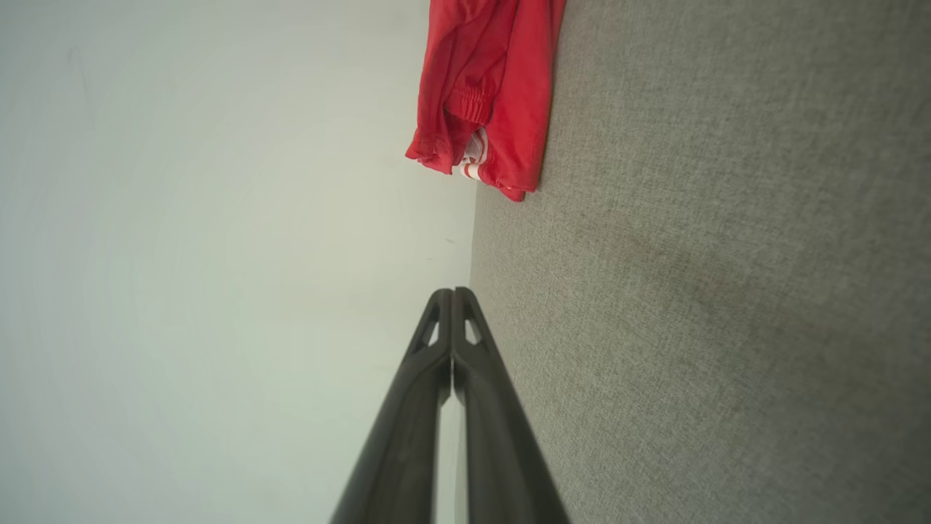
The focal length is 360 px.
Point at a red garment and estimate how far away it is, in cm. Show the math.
Position in the image: (483, 102)
Endpoints: (420, 81), (549, 102)
Size in the image = sqrt((549 - 420)^2 + (102 - 81)^2) = 131 px
Physical size: about 7.2 cm
Distance from the camera = focal length * physical size / size in the image = 360 * 7.2 / 131 = 19.8 cm
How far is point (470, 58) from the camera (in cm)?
20.2
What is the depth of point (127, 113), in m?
0.409
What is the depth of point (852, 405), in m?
0.080
